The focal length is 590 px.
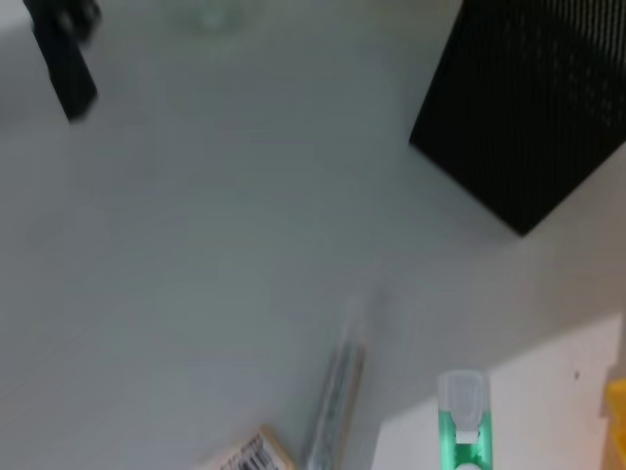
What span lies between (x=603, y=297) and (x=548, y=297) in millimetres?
26

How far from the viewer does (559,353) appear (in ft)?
0.865

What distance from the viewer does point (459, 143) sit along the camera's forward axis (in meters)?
0.260

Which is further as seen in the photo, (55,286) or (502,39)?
(55,286)

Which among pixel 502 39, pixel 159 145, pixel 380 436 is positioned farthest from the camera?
pixel 159 145

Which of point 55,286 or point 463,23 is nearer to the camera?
point 463,23

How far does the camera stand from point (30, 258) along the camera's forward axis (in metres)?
0.265

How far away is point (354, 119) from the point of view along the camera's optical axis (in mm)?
296

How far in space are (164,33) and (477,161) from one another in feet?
0.556

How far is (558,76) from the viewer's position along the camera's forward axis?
7.77 inches

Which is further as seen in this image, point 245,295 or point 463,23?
point 245,295

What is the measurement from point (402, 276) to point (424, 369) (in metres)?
0.042

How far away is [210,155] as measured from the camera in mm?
285

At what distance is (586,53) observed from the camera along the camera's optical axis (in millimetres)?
185

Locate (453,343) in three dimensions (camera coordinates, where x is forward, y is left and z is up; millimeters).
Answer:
(263, -59, -47)

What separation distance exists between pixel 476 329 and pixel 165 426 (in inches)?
5.50

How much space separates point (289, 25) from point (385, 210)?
0.368 feet

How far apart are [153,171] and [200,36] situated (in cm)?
7.7

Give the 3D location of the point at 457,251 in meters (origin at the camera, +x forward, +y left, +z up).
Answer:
(0.277, -0.064, -0.007)

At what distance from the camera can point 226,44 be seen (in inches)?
11.97

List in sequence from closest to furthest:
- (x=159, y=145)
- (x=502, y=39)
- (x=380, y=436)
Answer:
1. (x=502, y=39)
2. (x=380, y=436)
3. (x=159, y=145)

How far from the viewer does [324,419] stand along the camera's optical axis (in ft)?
0.818

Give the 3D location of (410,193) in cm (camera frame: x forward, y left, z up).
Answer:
(28.5, -4.4, 2.1)
